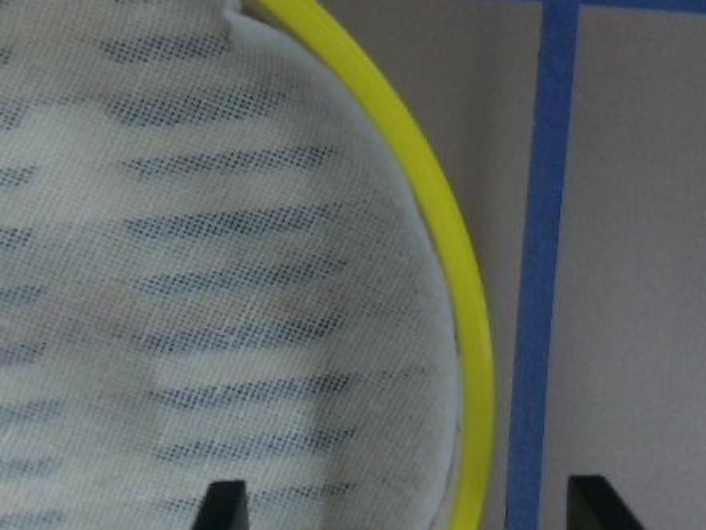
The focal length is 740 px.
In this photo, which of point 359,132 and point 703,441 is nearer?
point 359,132

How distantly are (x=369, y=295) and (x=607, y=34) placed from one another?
9.7 cm

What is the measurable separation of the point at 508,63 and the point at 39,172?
0.402 ft

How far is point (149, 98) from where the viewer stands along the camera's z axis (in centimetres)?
17.2

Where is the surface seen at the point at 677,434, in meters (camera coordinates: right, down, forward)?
(0.093, 0.049, 0.214)

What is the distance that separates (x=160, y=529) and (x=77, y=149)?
96mm

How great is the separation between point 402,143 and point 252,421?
81mm

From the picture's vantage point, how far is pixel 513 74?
197 millimetres

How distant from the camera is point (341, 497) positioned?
0.614 ft

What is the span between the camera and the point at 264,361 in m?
0.183

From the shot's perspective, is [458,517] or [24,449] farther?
[24,449]

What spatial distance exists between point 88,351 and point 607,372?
0.458ft

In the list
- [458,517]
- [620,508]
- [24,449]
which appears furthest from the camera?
[24,449]

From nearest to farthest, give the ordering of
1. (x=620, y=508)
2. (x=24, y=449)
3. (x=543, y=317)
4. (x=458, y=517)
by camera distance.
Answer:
(x=620, y=508), (x=458, y=517), (x=24, y=449), (x=543, y=317)

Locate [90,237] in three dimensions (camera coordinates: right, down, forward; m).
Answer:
(-0.063, -0.007, 0.178)

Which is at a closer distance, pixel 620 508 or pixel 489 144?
pixel 620 508

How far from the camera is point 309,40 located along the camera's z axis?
0.474 feet

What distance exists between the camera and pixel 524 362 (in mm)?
209

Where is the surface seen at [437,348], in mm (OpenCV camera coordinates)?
(20, 20, 177)

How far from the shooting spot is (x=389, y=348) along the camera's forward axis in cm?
18.1

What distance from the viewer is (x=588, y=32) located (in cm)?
19.7

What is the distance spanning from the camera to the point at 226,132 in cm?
17.4

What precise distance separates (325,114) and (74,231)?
0.218 feet
